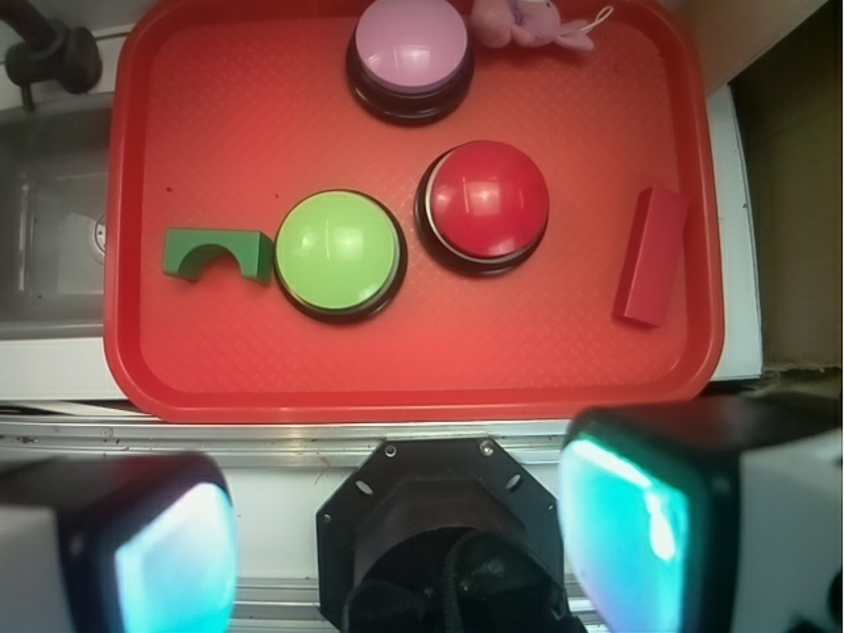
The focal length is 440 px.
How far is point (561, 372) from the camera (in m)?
0.29
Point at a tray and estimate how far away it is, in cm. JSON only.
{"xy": [396, 391], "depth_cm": 29.0}
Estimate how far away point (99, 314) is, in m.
0.29
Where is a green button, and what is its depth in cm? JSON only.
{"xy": [340, 252], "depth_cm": 26.0}
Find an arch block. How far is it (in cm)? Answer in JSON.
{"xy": [216, 255], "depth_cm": 28.4}
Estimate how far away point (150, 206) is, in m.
0.29
